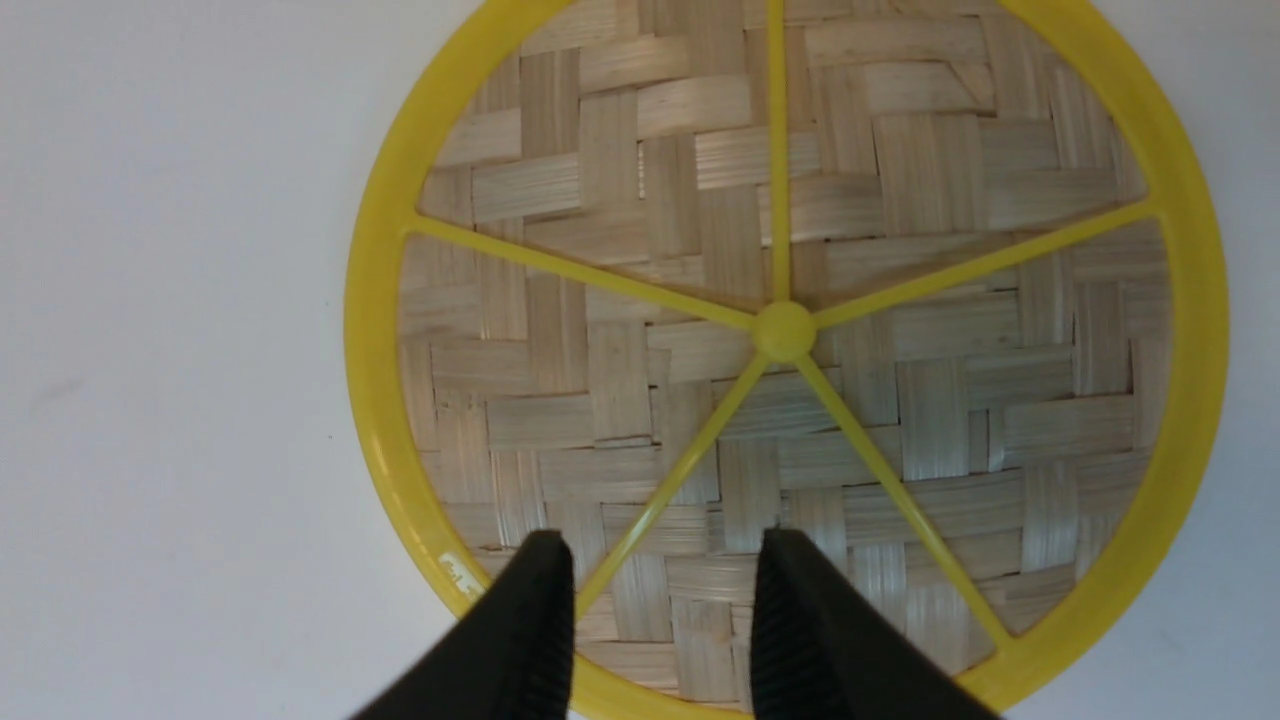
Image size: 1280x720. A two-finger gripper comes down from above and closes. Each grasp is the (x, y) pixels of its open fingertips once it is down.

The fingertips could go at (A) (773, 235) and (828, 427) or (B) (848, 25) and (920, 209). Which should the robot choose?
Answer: A

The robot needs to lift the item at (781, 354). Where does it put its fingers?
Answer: [[724, 386], [848, 284]]

